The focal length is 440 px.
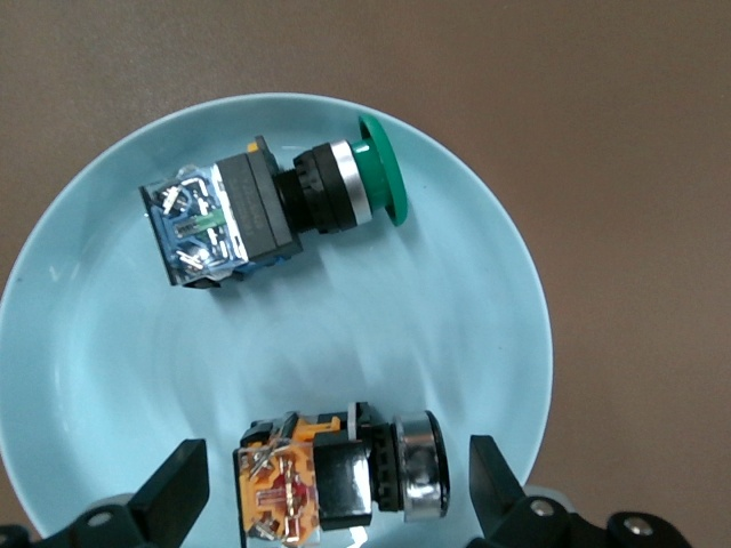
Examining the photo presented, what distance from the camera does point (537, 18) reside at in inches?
7.00

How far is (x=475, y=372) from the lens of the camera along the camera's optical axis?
171 mm

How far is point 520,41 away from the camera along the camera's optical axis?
0.18 meters

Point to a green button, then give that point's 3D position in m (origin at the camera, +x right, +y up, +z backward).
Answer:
[263,211], at (-0.033, 0.021, -0.137)

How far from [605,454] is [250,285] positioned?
0.512 ft

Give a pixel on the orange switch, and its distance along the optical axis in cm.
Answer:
(331, 478), 13.9 cm

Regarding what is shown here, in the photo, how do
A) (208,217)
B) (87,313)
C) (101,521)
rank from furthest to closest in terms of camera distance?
(87,313) > (208,217) > (101,521)

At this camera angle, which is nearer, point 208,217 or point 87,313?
point 208,217

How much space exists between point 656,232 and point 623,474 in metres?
0.10

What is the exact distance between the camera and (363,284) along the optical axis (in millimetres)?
168

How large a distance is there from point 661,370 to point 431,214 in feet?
0.38

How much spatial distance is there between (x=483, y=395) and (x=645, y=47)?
0.16 m

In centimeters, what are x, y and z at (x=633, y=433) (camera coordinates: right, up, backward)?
(10.7, -6.3, -17.8)

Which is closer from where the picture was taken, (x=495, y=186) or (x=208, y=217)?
(x=208, y=217)

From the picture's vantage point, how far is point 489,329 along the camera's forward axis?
170 mm

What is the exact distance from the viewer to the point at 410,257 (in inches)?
6.66

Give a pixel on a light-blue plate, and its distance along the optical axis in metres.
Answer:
(103, 377), 0.158 metres

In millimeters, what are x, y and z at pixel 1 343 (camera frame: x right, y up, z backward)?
(-116, -20, -139)

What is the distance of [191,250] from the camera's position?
13.7cm

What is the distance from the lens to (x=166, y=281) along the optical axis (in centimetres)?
16.1
